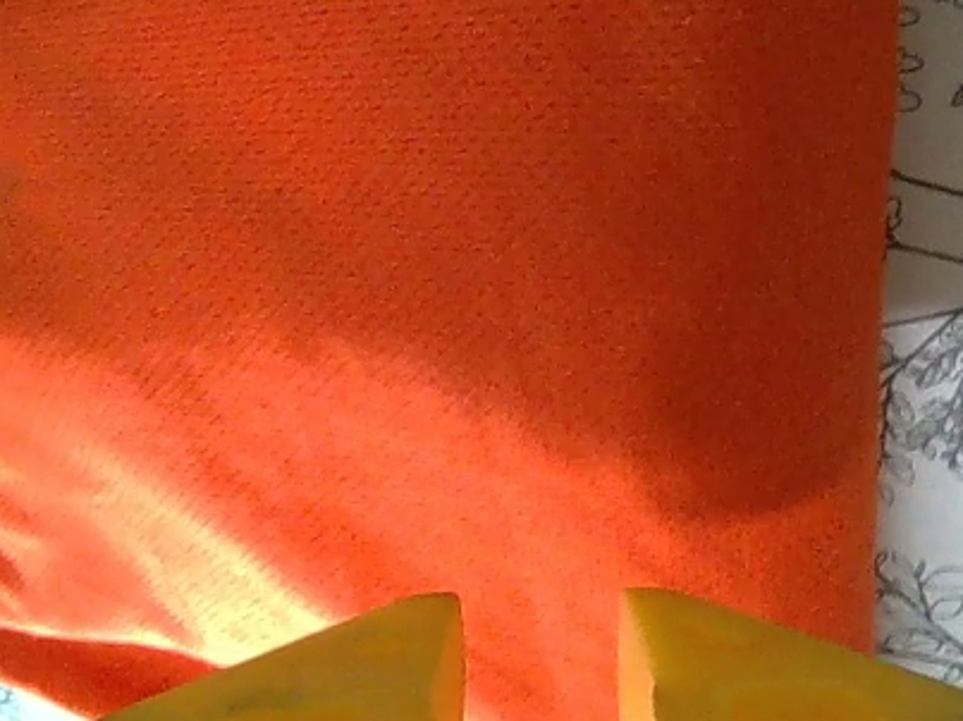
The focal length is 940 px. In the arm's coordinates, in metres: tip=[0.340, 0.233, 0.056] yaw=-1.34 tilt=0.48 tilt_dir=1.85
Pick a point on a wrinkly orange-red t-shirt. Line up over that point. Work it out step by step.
Wrinkly orange-red t-shirt: at (323, 132)
Where the gripper would land: (611, 527)
Gap right in the image ≈ -0.036 m
Gap up in the image ≈ 0.042 m
Image right, in the arm's axes = (cos(yaw), sin(yaw)) = (cos(-1.34), sin(-1.34)) = (0.229, -0.973)
Image up, in the arm's axes = (-sin(yaw), cos(yaw)) = (0.973, 0.229)
Move = gap right × image right + gap up × image up = -0.036 × (0.229, -0.973) + 0.042 × (0.973, 0.229) = (0.033, 0.045) m
New position = tip + move = (0.340, 0.233) + (0.033, 0.045) = (0.373, 0.278) m
Length of the move = √(0.033² + 0.045²) = 0.056 m
Lined up to begin with (within 0.02 m)? 0.056 ≥ 0.02, so no
